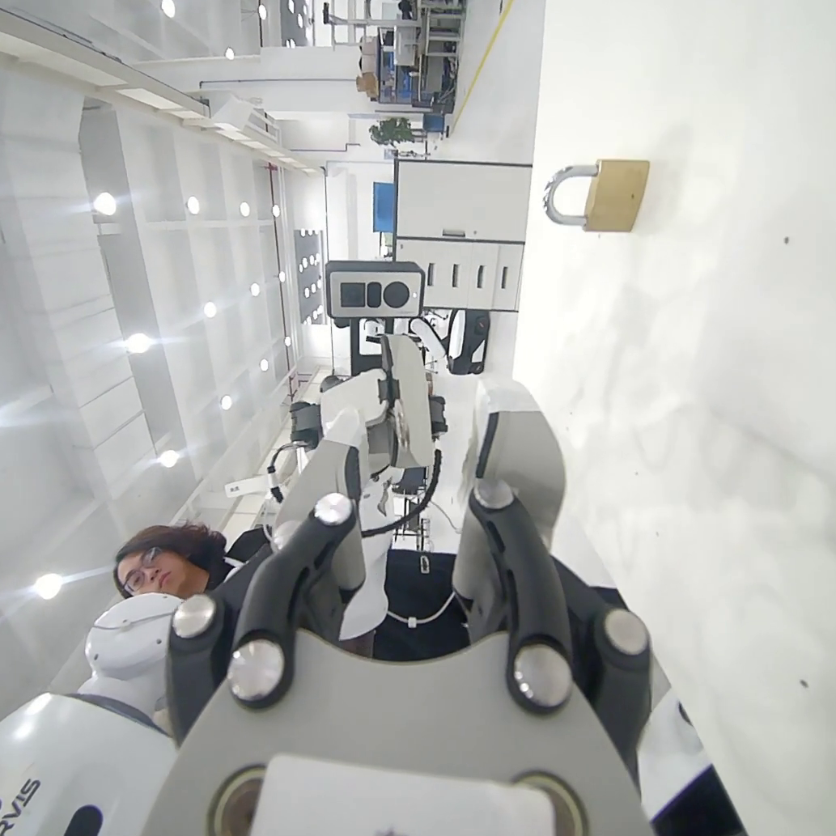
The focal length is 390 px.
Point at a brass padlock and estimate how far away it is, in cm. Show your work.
Pixel: (617, 182)
Edge pixels: (595, 231), (597, 162)
Span in pixels = sqrt((597 - 595)**2 + (231 - 162)**2) = 69 px
Physical span ~ 4.3 cm
Distance = focal length * physical span / span in pixels = 390 * 4.3 / 69 = 24.3 cm
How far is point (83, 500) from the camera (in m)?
3.73
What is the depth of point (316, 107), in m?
4.29
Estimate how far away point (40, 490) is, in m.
3.27
